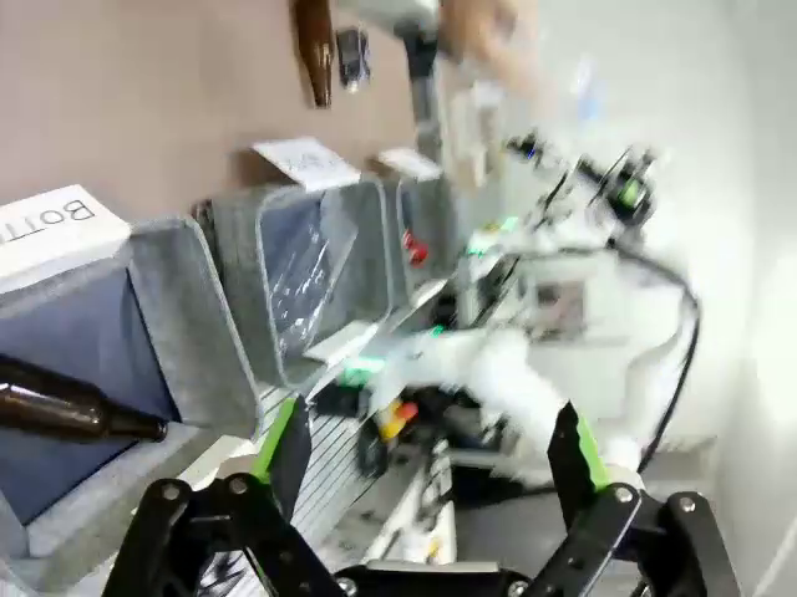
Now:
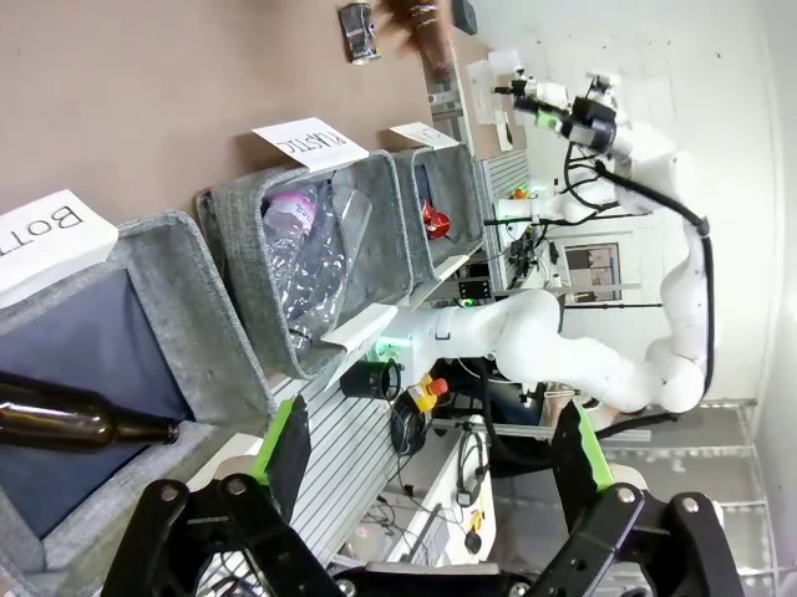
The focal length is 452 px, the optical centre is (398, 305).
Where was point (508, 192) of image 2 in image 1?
[482, 223]
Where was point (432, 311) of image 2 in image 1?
[405, 336]
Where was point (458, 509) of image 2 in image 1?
[419, 535]
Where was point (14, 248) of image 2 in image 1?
[27, 233]
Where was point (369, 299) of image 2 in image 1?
[348, 318]
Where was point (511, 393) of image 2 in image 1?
[469, 428]
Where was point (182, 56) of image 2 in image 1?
[194, 68]
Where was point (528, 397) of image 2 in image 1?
[487, 432]
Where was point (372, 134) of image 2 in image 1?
[361, 159]
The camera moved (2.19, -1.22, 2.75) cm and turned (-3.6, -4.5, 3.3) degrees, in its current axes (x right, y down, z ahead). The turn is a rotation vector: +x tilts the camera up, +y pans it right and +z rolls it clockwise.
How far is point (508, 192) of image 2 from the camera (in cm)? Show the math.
In image 1: (482, 223)
Lens distortion: small
With the camera's turn undone = (482, 223) rotated by (3.6, 4.5, -3.3) degrees = (515, 186)
Disparity in x = 515 - 508 = 7 px, too small to triangulate
Depth ≈ 220.1 cm
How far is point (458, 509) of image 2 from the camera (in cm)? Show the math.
In image 1: (419, 535)
Lens distortion: too large to triangulate
Depth ≈ 115.9 cm
